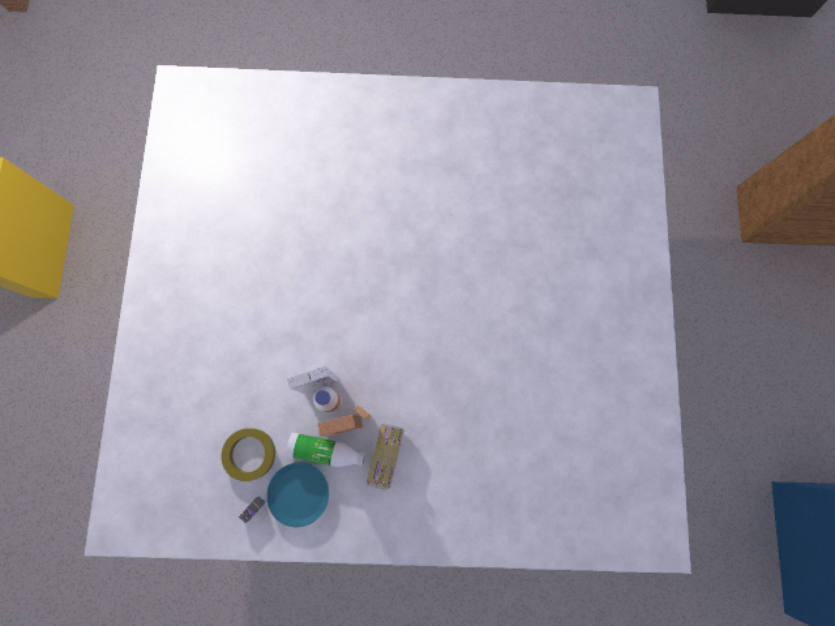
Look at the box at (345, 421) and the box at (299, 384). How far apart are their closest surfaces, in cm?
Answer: 8.2 centimeters
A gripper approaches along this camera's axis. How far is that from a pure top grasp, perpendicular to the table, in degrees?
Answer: 12°
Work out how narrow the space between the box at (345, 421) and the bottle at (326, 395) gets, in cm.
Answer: 2.5 centimeters
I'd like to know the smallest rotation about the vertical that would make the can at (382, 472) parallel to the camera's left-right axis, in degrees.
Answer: 76°
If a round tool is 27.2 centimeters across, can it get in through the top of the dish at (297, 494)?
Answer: no
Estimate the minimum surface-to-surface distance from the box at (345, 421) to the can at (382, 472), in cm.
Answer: 3.9 centimeters
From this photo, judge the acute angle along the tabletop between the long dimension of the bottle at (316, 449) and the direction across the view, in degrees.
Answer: 11°
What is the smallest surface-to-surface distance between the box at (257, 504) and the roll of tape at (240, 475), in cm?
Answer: 3.6 centimeters
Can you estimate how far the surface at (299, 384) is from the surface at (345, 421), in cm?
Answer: 12.2 centimeters
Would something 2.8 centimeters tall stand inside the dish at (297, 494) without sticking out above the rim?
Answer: no
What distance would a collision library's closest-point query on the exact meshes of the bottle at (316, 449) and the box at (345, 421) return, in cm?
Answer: 1.0 centimeters
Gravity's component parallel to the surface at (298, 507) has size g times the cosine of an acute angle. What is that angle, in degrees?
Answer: 90°
